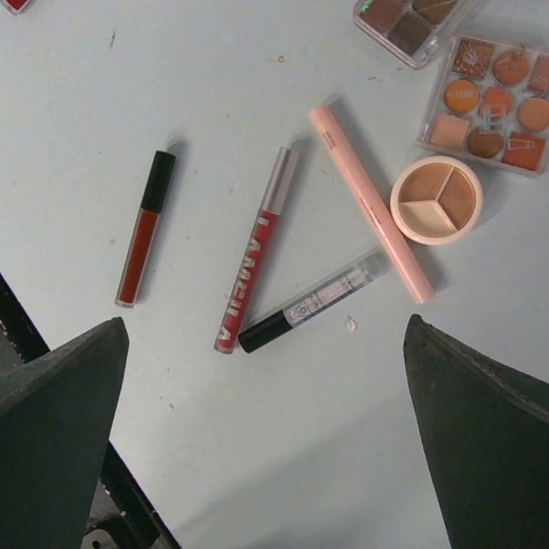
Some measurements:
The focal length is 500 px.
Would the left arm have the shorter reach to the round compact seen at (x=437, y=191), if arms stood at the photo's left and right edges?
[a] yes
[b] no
[b]
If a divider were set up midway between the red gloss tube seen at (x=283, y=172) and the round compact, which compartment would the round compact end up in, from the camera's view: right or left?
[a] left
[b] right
[b]
